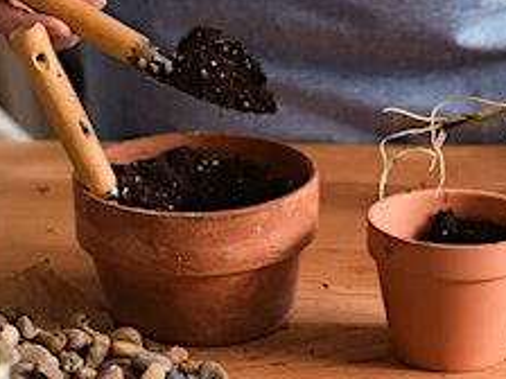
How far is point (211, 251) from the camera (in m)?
1.046
